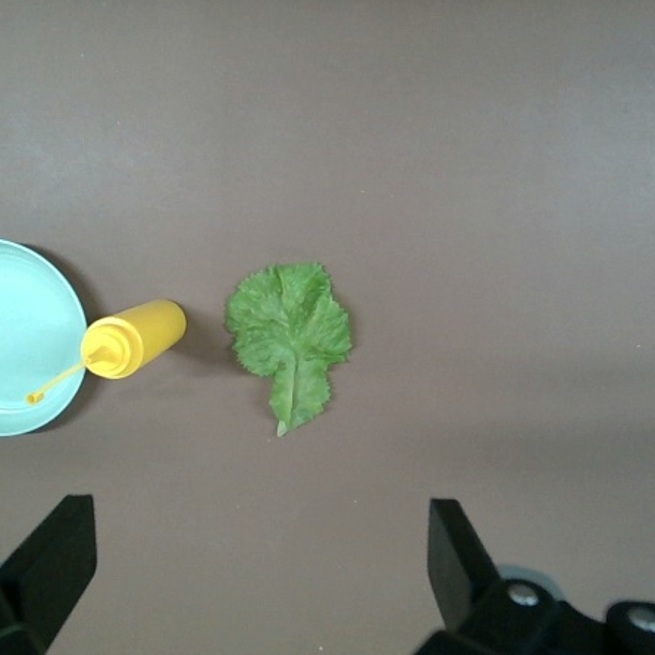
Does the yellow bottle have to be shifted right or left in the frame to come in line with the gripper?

Right

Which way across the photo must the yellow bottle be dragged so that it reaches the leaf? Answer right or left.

Right

